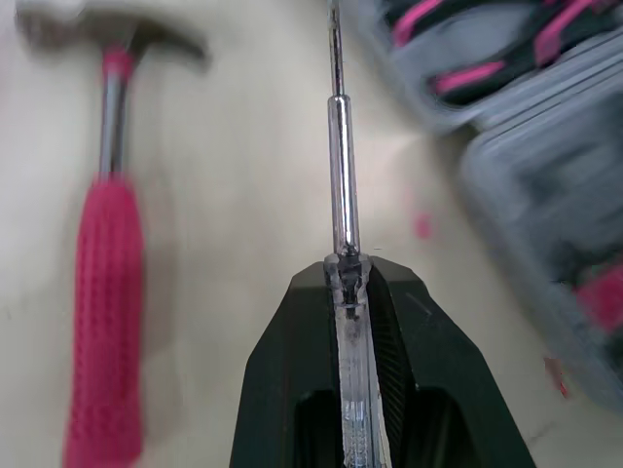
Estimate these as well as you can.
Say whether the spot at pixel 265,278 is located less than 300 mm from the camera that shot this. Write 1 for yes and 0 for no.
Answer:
1
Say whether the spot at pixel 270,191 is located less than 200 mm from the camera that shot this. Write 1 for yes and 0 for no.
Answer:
1
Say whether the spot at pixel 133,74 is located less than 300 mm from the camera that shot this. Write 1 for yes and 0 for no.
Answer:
1
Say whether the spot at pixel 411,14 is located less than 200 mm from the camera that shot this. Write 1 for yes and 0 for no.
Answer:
1
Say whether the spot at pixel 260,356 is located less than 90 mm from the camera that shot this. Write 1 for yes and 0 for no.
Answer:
1
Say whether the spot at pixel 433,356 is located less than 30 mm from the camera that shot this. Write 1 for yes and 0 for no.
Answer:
0
